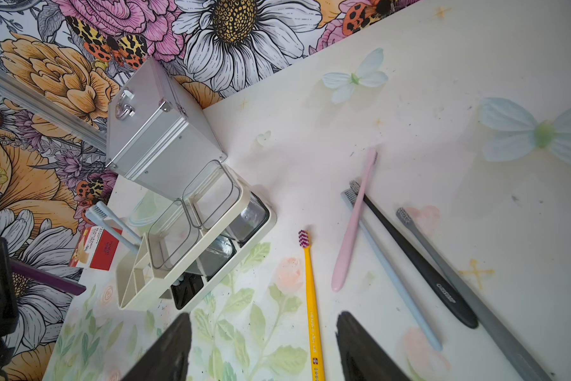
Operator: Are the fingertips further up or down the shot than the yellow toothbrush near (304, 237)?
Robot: Down
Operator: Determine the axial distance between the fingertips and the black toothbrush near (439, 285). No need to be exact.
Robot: 10 cm
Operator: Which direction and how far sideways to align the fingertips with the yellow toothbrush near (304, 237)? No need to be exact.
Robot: 5 cm to the right
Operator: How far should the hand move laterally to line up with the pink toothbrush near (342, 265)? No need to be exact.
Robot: 10 cm to the right
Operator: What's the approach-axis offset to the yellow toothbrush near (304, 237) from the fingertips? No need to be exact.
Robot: 18 cm
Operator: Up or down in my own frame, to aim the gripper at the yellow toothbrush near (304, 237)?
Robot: Down
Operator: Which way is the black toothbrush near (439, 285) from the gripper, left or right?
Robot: Right
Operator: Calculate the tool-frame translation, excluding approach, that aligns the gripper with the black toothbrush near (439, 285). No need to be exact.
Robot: 18 cm to the right, 8 cm down
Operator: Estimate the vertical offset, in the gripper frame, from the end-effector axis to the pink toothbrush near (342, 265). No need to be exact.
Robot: 10 cm down
